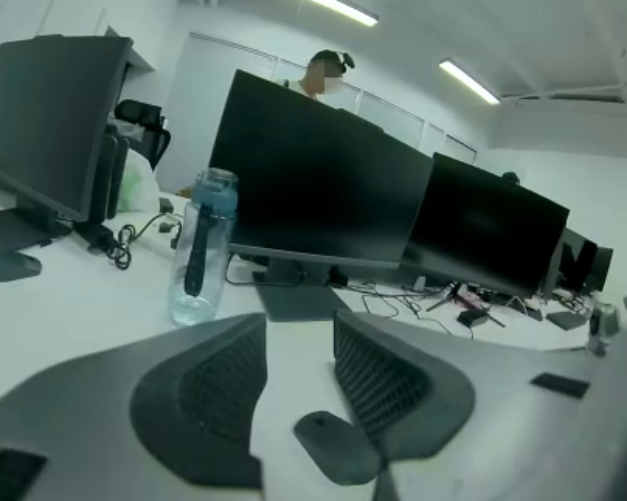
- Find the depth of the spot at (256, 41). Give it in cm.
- 207.8cm
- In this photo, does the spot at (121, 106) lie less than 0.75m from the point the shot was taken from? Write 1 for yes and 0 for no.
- 0
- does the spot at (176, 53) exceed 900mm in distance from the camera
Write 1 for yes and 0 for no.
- 1
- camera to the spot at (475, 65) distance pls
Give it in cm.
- 262.0cm
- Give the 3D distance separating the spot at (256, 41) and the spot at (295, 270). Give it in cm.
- 303.9cm
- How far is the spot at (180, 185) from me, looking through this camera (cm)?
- 251.9cm
